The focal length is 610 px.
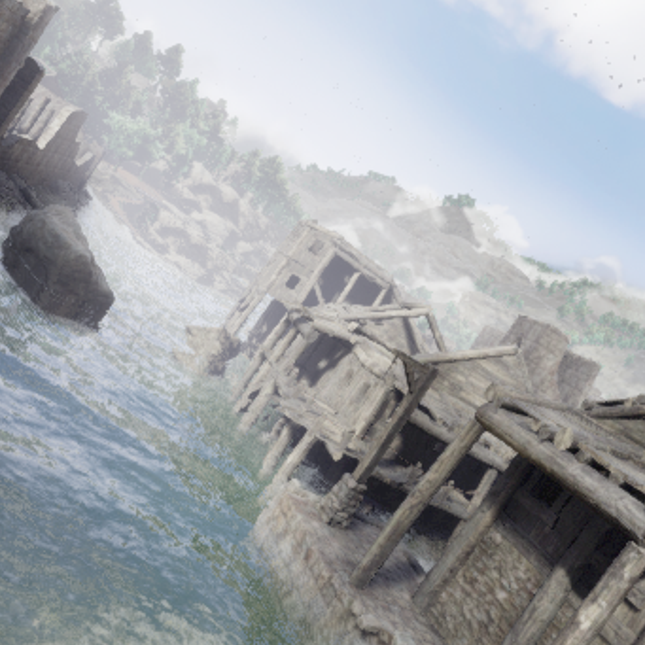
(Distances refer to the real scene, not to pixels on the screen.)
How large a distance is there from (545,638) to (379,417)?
38.5 ft

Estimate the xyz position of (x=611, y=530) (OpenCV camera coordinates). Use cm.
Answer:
(572, 410, 1129)

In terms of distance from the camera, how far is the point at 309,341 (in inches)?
1045

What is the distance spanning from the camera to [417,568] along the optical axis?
16.0m

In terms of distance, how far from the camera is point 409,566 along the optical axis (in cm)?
1612

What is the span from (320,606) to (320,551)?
1.29 meters

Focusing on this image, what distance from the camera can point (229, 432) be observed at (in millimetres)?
23819

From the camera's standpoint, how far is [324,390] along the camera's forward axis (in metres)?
26.8

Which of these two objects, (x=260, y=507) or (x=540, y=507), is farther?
(x=260, y=507)

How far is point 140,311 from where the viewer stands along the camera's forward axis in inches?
1433

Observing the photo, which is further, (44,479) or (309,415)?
(309,415)

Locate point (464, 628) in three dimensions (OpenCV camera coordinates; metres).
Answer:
(3.18, 6.74, 13.04)

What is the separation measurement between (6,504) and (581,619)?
10189mm

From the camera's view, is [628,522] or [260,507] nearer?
[628,522]

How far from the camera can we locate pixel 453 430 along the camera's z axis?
21.1 metres

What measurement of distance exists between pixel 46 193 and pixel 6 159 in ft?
34.6

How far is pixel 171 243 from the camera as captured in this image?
82397mm

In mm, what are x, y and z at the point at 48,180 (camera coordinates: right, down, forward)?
(-22035, -11644, 52859)

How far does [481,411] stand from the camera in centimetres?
1265

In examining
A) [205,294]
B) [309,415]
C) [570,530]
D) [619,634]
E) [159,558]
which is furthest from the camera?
[205,294]

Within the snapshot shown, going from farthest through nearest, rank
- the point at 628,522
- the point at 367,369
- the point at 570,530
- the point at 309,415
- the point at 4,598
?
the point at 367,369, the point at 309,415, the point at 570,530, the point at 4,598, the point at 628,522

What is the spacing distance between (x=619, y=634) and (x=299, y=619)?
644 cm

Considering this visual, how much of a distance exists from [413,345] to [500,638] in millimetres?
26305
